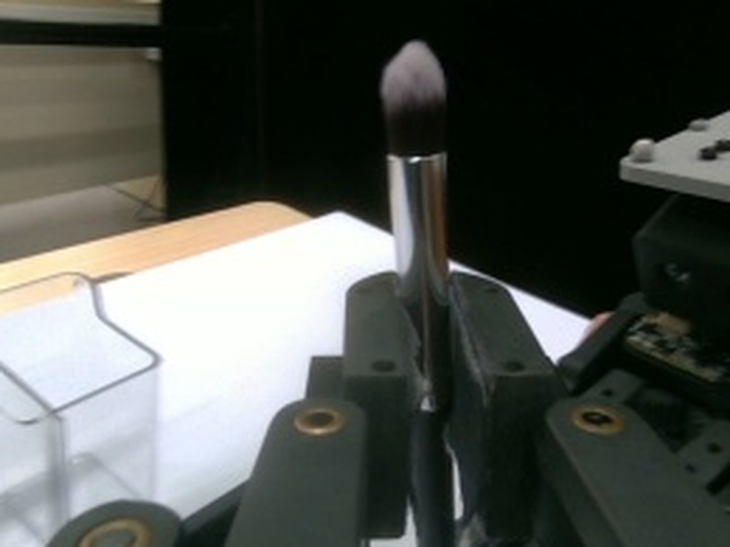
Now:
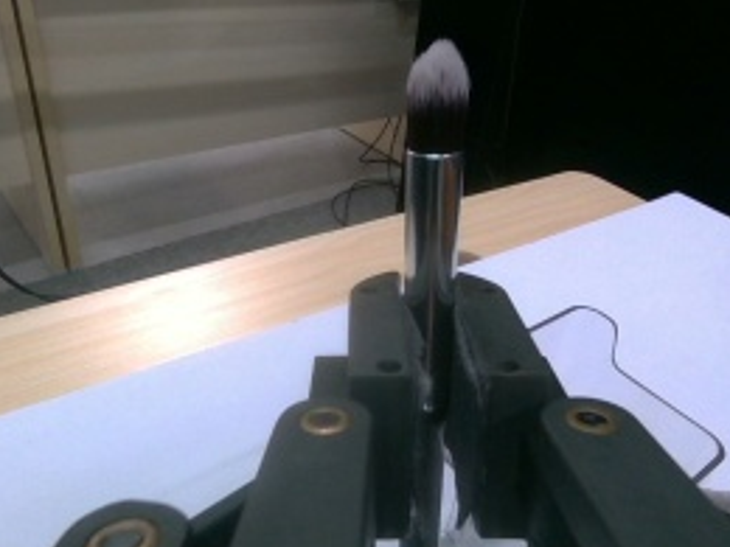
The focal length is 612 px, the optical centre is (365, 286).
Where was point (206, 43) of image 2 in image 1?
out of view
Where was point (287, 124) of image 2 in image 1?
[45, 184]
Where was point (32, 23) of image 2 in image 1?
out of view
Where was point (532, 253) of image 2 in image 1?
[185, 266]
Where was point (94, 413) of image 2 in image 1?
out of view
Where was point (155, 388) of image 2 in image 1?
out of view
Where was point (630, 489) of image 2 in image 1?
on the gripper
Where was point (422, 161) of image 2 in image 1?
on the gripper
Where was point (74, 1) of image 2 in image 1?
out of view
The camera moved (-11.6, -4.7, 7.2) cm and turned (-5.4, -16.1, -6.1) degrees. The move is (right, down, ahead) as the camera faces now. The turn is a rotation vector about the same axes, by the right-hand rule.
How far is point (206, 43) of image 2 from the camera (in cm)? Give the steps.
Same point in image 1: out of view, so can't triangulate
Depth ≈ 135.0 cm
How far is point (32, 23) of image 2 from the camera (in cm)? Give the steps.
Same point in image 1: out of view, so can't triangulate
Depth ≈ 111.5 cm
